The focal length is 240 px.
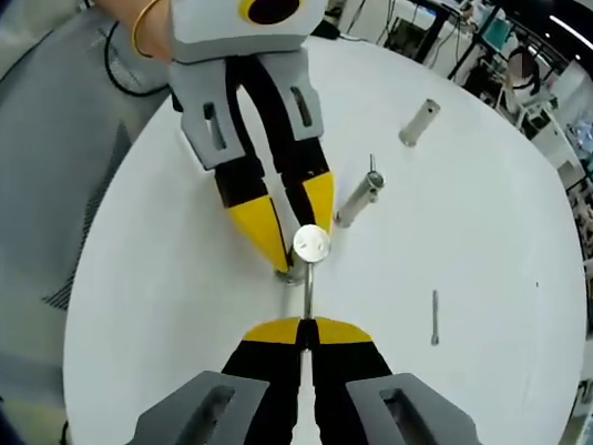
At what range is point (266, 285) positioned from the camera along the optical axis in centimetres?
16.5

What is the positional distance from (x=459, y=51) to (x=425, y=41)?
1.245 m

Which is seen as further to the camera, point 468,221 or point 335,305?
point 468,221

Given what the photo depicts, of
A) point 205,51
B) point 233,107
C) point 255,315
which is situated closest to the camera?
point 205,51

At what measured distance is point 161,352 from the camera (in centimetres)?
13.0

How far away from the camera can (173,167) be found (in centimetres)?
18.8

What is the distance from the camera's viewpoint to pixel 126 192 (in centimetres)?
17.0

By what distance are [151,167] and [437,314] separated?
29.5 cm

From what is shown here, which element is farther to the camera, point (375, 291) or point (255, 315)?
point (375, 291)

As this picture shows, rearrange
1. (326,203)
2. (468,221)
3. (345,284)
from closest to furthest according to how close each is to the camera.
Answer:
(326,203) < (345,284) < (468,221)

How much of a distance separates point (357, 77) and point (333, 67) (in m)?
0.041

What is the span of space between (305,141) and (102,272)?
0.185 meters

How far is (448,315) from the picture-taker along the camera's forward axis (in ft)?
0.583

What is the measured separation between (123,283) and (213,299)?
76mm

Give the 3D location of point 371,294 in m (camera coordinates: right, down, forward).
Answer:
(0.060, 0.058, 0.175)

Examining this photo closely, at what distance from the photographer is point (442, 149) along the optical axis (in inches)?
10.65

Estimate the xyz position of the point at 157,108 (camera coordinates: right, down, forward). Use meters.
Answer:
(-0.181, -0.147, 0.241)

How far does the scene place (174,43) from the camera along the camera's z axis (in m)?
0.073

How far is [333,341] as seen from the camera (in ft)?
0.275

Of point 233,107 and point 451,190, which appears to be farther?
point 451,190

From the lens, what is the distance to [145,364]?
12.3cm

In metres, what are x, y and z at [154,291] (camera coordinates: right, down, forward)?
(-0.105, 0.051, 0.146)
